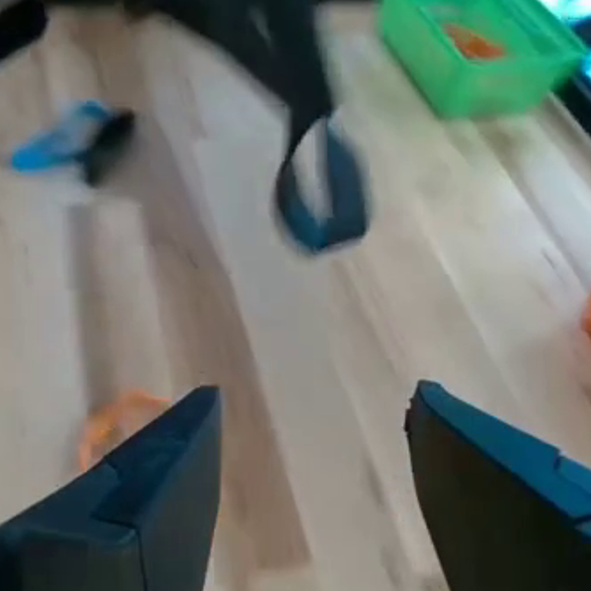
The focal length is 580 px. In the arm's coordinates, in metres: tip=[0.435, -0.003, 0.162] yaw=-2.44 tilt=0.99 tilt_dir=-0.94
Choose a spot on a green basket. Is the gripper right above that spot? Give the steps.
Green basket: pixel (471, 87)
Spot straight below the gripper: (251, 581)
Gap right in the picture ≈ 0.153 m
Gap up in the picture ≈ 0.328 m
Picture right, in the arm's axes = (cos(yaw), sin(yaw)) = (cos(-2.44), sin(-2.44)) = (-0.764, -0.645)
Picture up, in the arm's axes = (-sin(yaw), cos(yaw)) = (0.645, -0.764)
Move = gap right * picture right + gap up * picture up = 0.153 * (-0.764, -0.645) + 0.328 * (0.645, -0.764) = (0.095, -0.349) m
Target = tip + move = (0.435, -0.003) + (0.095, -0.349) = (0.530, -0.352) m
Distance to move = sqrt(0.095^2 + (-0.349)^2) = 0.362 m
Lined up (within 0.02 m)? 0.362 >= 0.02, so no
